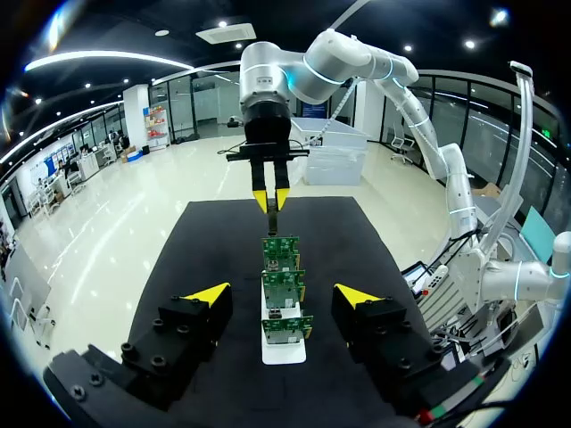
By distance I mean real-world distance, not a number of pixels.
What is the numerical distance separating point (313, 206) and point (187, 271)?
48.9 cm

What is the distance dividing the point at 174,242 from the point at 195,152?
170.67 inches

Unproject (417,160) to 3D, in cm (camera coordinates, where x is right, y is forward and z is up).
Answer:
(348.4, 396.3, 149.7)

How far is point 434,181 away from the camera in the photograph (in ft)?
10.590

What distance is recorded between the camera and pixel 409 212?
2.127m

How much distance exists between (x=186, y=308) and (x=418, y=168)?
16.984ft

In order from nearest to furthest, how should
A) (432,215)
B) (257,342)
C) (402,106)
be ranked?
1. (257,342)
2. (402,106)
3. (432,215)

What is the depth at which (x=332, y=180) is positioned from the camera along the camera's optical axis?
2491 millimetres

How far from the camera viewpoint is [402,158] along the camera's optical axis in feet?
13.191

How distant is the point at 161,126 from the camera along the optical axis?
429.8 centimetres

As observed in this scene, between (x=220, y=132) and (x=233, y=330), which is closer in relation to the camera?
(x=233, y=330)

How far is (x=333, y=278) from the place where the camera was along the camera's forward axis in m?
0.436

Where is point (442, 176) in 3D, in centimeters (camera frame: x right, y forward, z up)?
(63.7, 56.5, 16.5)

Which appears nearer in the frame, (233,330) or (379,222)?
(233,330)

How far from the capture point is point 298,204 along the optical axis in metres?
0.712

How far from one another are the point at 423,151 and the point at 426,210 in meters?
2.228

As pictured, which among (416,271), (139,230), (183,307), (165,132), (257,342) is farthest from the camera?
(165,132)

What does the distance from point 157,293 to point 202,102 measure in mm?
5971

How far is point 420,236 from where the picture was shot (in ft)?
5.676

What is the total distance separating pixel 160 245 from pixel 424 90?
5941 mm

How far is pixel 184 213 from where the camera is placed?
64.2 centimetres

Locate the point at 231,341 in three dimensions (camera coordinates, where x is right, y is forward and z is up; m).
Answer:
(-0.109, 0.296, -0.244)

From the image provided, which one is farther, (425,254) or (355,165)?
(355,165)
